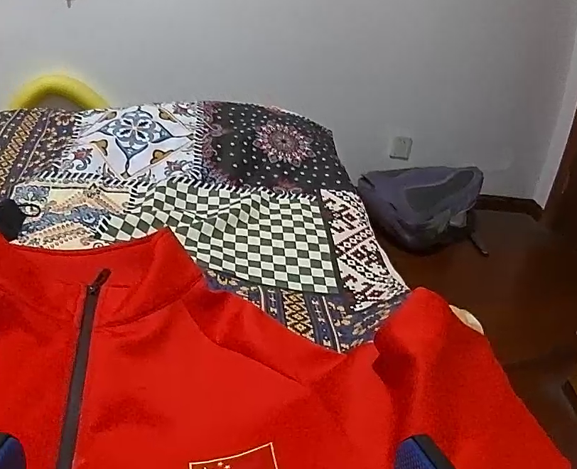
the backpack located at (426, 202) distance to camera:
1.4 metres.
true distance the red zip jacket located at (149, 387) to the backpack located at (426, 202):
1.3 metres.
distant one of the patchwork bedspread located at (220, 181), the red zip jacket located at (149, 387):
The patchwork bedspread.
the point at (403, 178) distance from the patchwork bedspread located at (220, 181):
1.0 metres.
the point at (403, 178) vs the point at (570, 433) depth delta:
0.5 metres.
